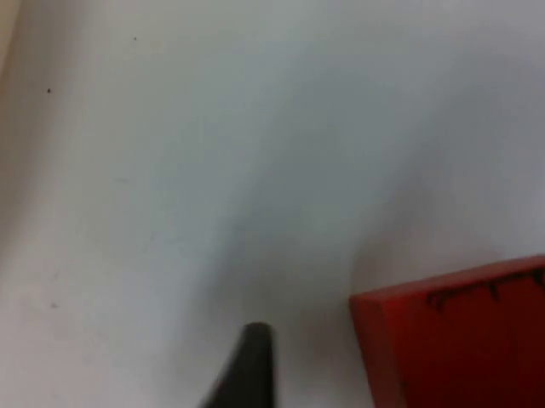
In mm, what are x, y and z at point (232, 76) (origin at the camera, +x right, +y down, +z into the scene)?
(-12, -46, 166)

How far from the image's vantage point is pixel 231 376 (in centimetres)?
8.8

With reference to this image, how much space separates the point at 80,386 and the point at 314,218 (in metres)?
0.083

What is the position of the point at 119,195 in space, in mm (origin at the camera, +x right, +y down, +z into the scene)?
(-46, -7, 159)

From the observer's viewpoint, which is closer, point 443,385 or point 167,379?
point 443,385

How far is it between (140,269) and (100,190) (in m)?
0.028

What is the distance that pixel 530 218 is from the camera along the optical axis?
6.23 inches

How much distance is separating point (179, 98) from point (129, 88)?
0.052 feet

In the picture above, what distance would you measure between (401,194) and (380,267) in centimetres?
2.4

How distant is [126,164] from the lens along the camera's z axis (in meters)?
0.161

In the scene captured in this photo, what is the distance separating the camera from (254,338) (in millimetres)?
105

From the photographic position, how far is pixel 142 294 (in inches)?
6.06

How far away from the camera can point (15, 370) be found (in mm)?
150

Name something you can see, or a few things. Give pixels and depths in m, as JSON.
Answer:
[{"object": "block", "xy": [460, 341], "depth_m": 0.101}]

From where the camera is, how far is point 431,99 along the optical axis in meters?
0.165

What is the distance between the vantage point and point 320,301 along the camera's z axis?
154 mm
